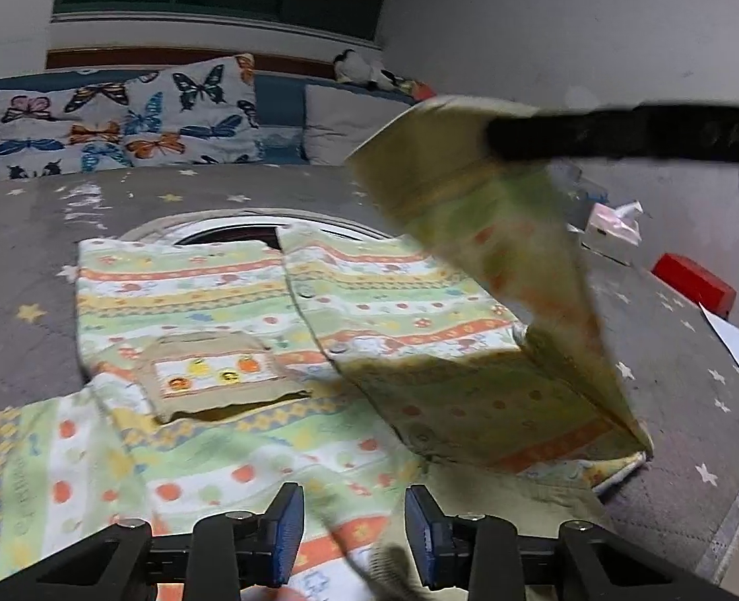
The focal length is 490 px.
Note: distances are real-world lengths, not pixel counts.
Point (540, 34) to point (152, 233), how far? Roughly is fine. 2.4 m.
how much further back is point (540, 34) compared to point (710, 501)
Roughly is fine. 1.8 m.
How much distance separates the camera from point (402, 15)? Roughly is fine. 2.8 m.
Which is closer to where the photo was taken from, point (646, 28) or point (252, 243)? Point (252, 243).
I'd like to know which is nearer the camera: point (706, 90) or point (152, 233). Point (152, 233).
What's the length of the vector from point (646, 28) to point (706, 90)? Roughly is fine. 0.4 m.
